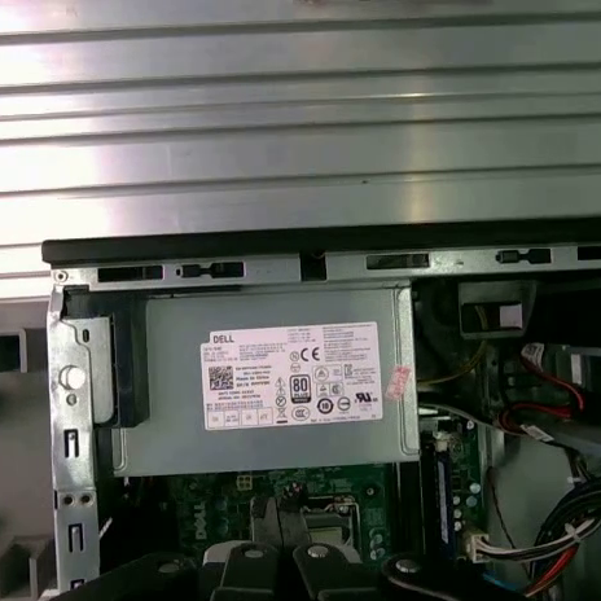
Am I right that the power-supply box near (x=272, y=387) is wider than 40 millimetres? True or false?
True.
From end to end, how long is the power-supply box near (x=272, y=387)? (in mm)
114 millimetres.
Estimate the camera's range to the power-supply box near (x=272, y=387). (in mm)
222 millimetres.
